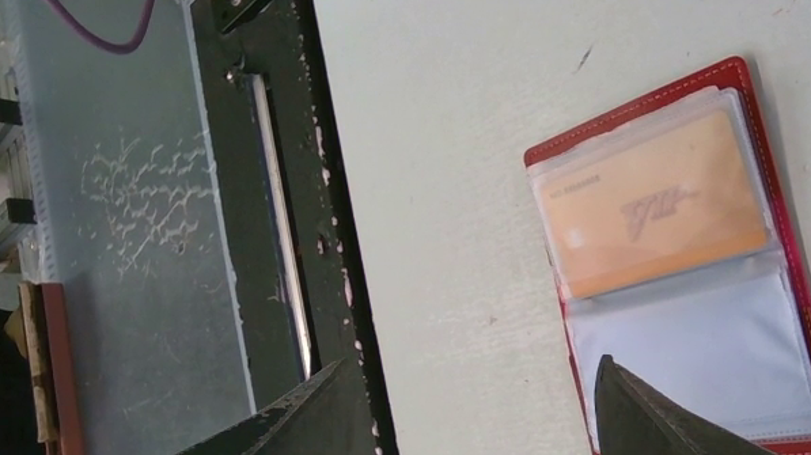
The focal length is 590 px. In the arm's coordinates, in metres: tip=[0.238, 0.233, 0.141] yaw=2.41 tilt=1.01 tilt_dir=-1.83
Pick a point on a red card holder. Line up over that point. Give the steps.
Red card holder: at (728, 74)
Going straight down, the gripper lands at: (643, 339)
Offset right in the picture ≈ 0.032 m
Offset up in the picture ≈ 0.107 m
Picture right, in the arm's axes = (cos(yaw), sin(yaw)) = (cos(2.41), sin(2.41)) = (-0.744, 0.668)
Picture up, in the arm's axes = (-sin(yaw), cos(yaw)) = (-0.668, -0.744)
Move = offset right × picture right + offset up × picture up = 0.032 × (-0.744, 0.668) + 0.107 × (-0.668, -0.744) = (-0.095, -0.058) m
New position = tip + move = (0.238, 0.233) + (-0.095, -0.058) = (0.143, 0.175) m
Length of the move = √((-0.095)² + (-0.058)²) = 0.111 m
Lined up already (within 0.02 m)? 0.111 ≥ 0.02, so no
